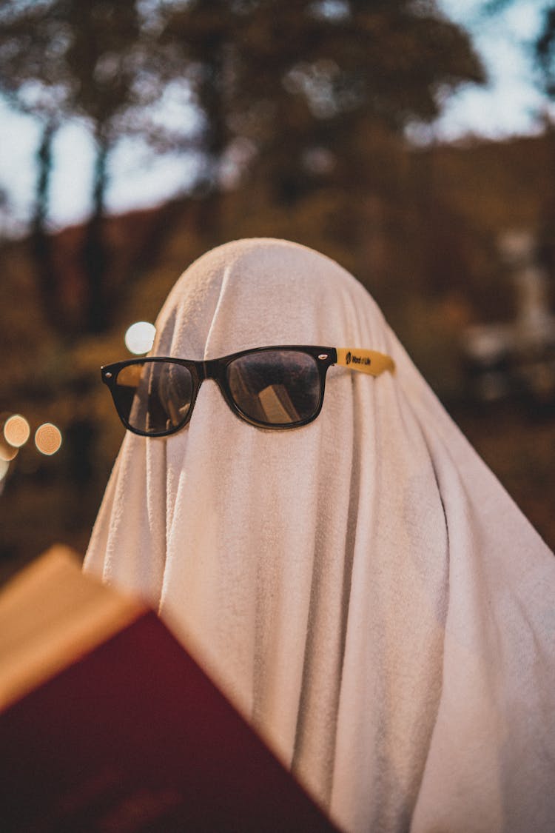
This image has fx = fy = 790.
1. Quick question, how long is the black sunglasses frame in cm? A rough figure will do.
Measured end to end, the black sunglasses frame is approximately 13 cm.
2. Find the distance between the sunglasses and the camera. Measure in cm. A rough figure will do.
The estimated depth of the sunglasses from the camera is 48 cm.
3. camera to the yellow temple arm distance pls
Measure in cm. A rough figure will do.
By my estimate, the yellow temple arm is 50 cm from the camera.
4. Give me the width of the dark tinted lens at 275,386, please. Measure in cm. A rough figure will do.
A grasp on the dark tinted lens at 275,386 requires a jaw opening of about 6 cm.
